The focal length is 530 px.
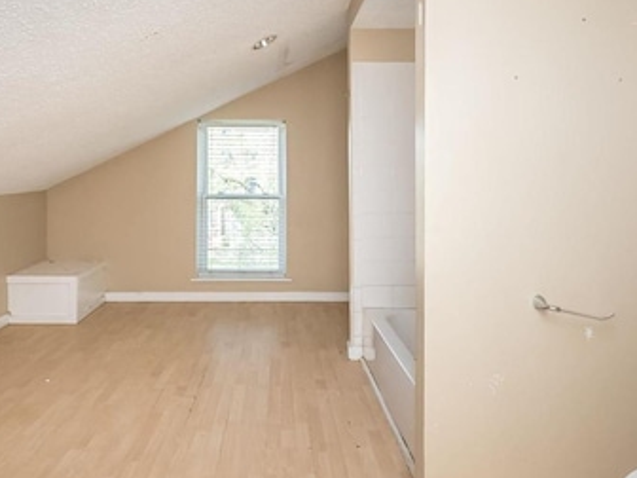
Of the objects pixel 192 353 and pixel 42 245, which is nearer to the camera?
pixel 192 353

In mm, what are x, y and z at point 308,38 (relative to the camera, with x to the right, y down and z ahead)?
(-97, -1398, 3623)

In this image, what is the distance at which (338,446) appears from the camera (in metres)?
2.36

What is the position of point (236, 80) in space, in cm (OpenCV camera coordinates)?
(-64, -120, 385)

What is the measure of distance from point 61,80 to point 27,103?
0.70ft

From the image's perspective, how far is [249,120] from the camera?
486 centimetres

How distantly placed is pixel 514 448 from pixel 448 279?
1.91 feet

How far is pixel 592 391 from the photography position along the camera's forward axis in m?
1.93

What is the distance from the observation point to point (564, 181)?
6.10ft

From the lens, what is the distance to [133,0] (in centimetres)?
177

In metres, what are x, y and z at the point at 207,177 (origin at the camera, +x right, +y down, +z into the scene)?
(-1.09, -0.60, 4.91)

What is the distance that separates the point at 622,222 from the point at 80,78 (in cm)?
215

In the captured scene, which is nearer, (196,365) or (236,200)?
(196,365)

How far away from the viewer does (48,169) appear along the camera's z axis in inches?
141

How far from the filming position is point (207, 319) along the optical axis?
4.33 m

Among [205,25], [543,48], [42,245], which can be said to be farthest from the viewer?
[42,245]

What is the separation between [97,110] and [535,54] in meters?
2.17

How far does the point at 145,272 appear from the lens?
15.9 feet

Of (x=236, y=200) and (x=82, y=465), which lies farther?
(x=236, y=200)

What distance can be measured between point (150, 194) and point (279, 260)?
1.39 meters

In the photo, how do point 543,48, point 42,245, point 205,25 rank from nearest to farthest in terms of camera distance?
point 543,48 < point 205,25 < point 42,245

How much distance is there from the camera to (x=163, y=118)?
3.92 m

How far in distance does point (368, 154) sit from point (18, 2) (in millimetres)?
2283
